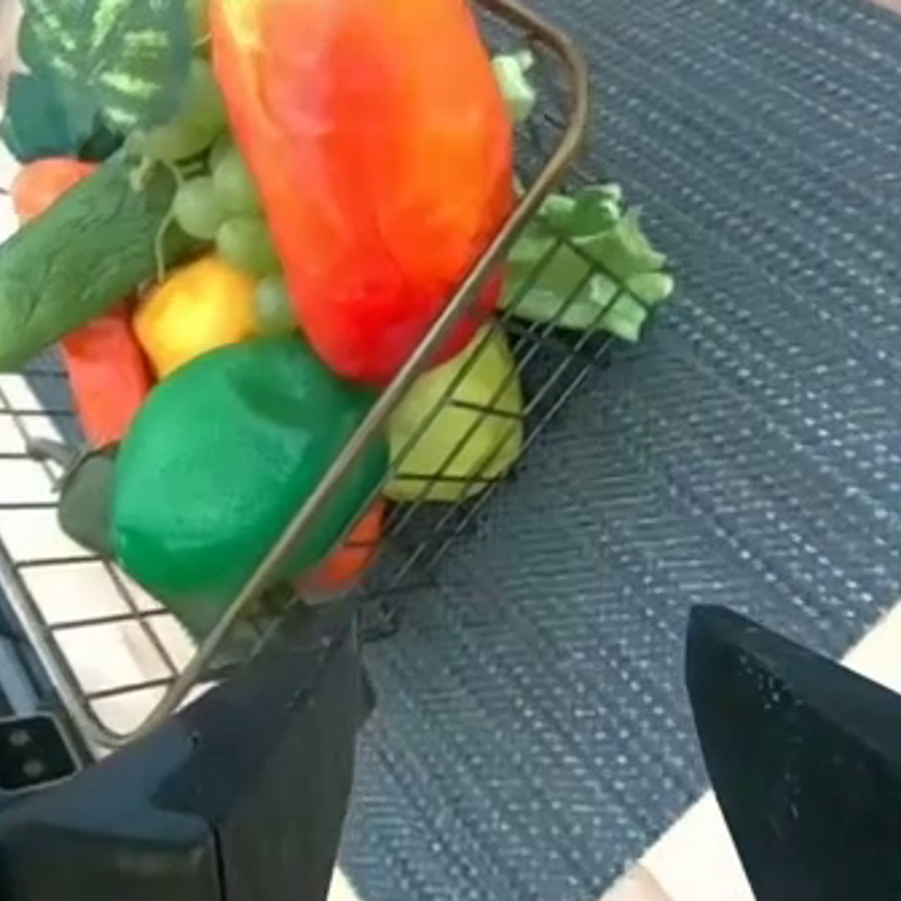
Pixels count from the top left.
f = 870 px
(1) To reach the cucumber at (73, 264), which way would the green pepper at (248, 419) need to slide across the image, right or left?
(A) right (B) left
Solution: (B) left
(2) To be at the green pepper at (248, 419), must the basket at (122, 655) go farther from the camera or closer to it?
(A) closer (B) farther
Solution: (A) closer
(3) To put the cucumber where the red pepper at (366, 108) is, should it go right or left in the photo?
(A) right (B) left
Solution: (A) right
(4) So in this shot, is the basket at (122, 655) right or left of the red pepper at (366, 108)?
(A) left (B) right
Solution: (A) left
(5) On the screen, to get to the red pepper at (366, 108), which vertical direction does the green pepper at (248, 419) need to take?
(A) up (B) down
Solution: (A) up
